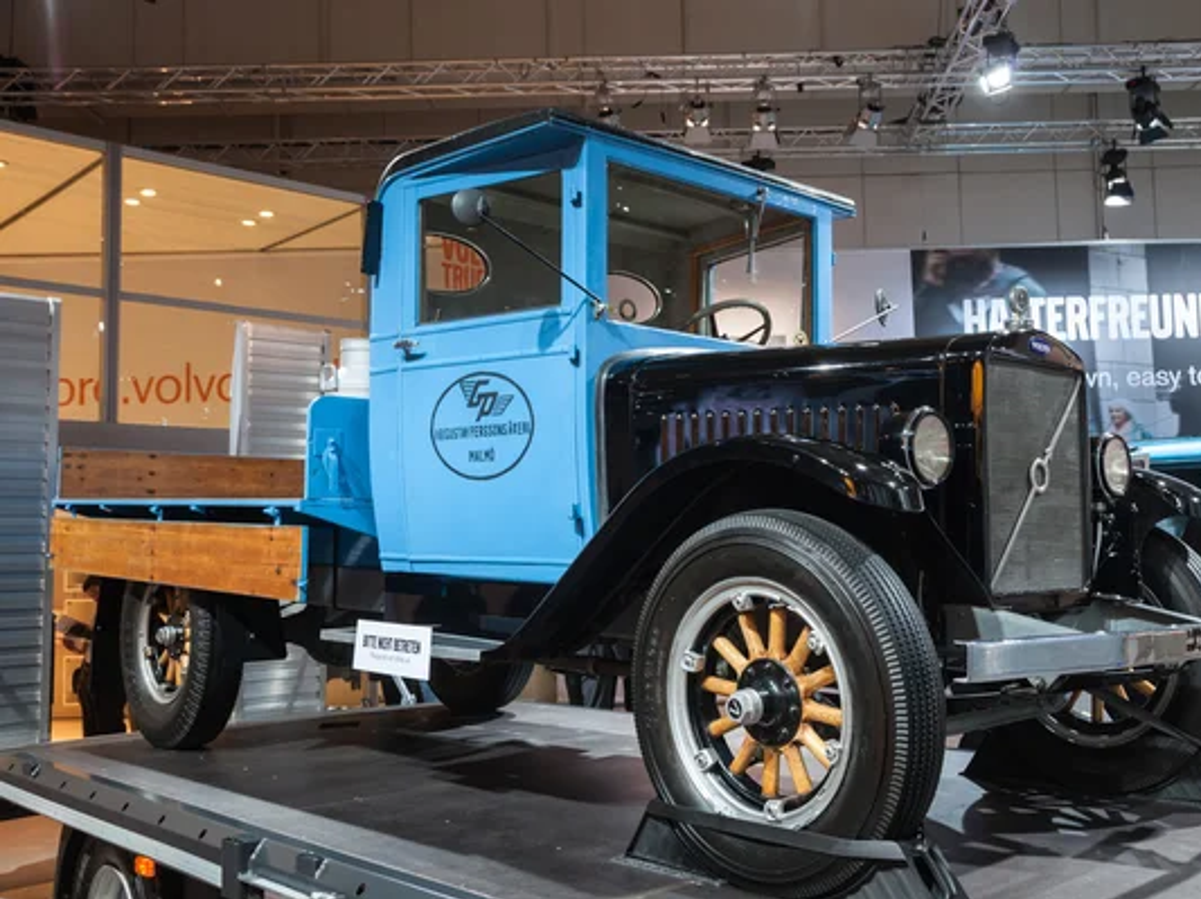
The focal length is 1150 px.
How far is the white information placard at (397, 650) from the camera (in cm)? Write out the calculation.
Opposite edges: (353, 646), (431, 654)
True size: about 22.9 cm
Size in the image = sqrt((431 - 353)^2 + (654 - 646)^2) = 78 px
Distance from the camera = focal length * true size / size in the image = 1150 * 22.9 / 78 = 337.6 cm
